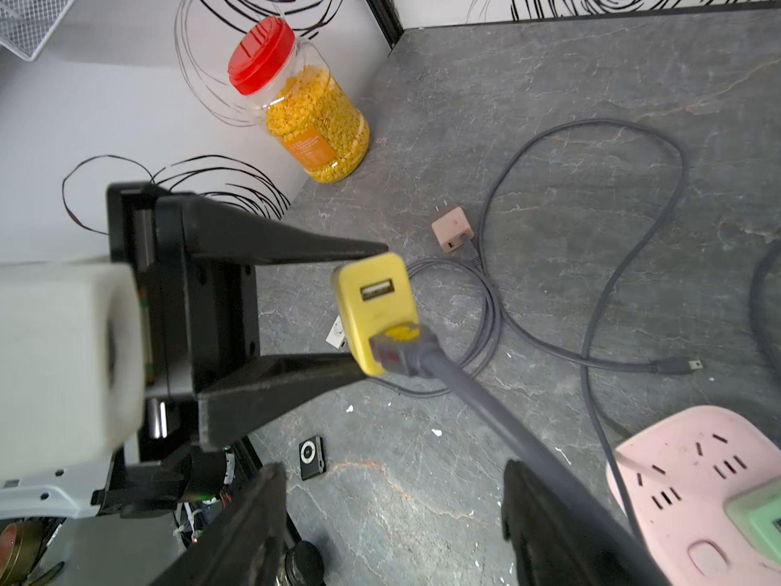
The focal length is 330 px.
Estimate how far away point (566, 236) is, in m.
0.345
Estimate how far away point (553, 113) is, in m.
0.408
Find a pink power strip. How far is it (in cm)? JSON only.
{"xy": [702, 456], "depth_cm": 21.6}
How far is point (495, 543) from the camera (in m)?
0.281
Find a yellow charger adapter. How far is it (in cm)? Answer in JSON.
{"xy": [370, 283], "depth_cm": 11.8}
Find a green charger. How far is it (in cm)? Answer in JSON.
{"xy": [770, 513], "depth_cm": 16.7}
